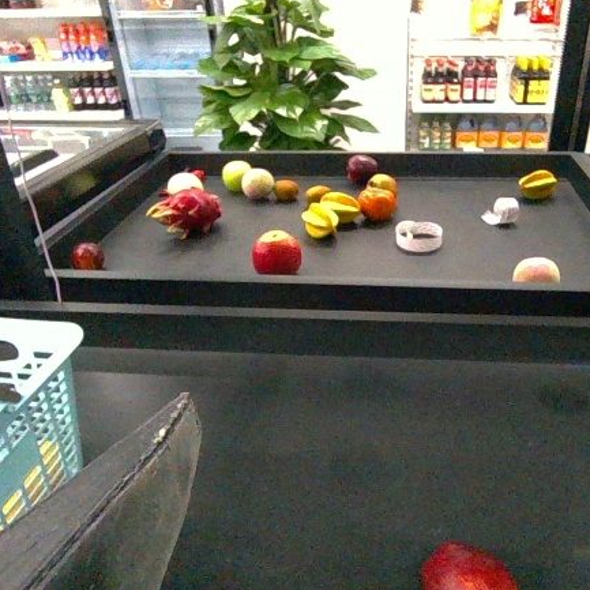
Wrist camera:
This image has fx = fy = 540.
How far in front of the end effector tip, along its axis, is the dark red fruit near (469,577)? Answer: About 20.6 centimeters, forward only.
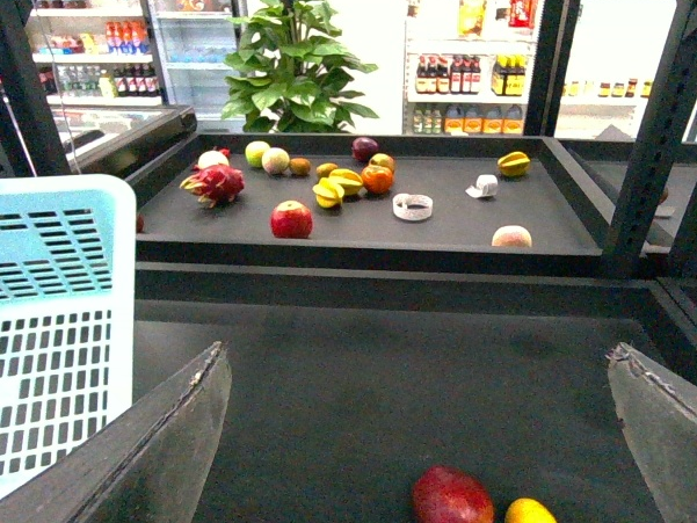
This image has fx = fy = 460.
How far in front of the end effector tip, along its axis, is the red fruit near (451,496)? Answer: About 20.8 centimeters, forward only.
